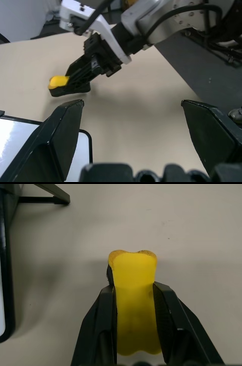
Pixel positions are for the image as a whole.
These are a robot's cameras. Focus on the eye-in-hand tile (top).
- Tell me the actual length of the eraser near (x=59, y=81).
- 34 mm
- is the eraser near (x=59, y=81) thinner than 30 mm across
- yep
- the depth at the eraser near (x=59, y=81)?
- 244 mm
